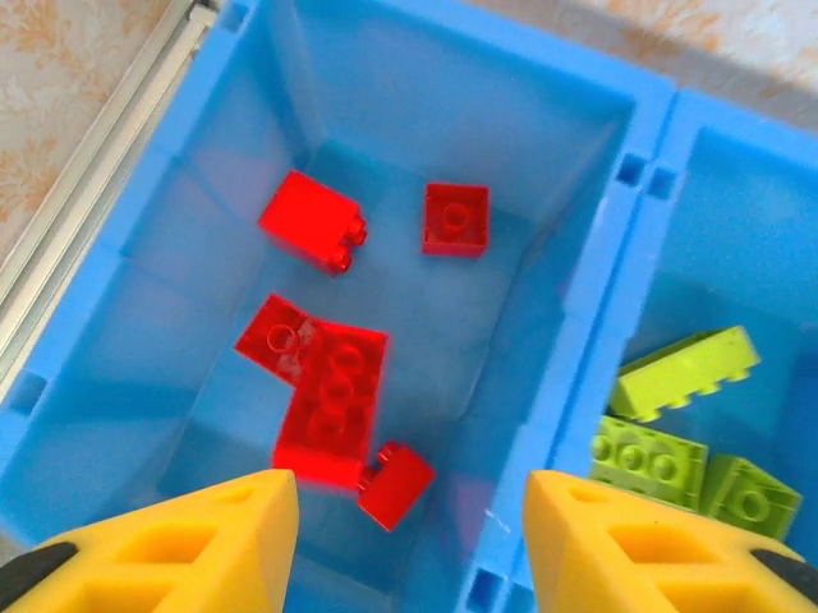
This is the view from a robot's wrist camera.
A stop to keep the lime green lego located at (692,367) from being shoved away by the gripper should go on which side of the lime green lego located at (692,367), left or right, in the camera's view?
Right
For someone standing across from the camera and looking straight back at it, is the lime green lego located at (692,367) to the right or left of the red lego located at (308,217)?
Left
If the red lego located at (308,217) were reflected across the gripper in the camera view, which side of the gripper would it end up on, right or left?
Right
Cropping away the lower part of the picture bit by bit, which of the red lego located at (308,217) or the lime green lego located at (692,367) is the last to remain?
The red lego
